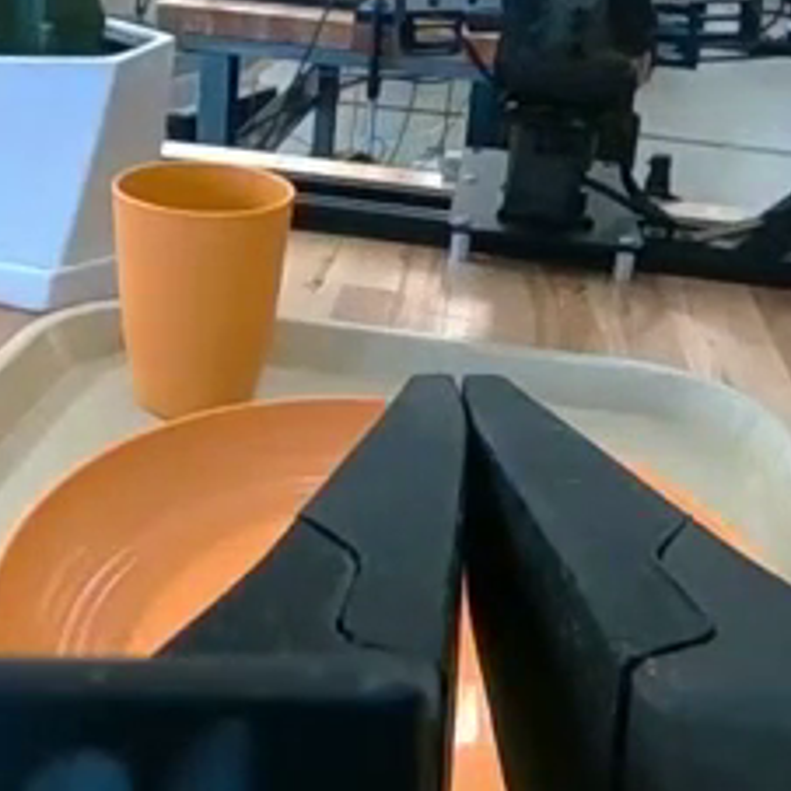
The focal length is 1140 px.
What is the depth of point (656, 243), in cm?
75.4
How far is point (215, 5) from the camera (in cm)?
183.0
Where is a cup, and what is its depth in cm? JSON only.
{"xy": [197, 369], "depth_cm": 49.5}
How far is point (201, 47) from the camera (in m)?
1.820
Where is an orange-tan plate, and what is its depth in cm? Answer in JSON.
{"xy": [159, 523], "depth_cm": 41.0}
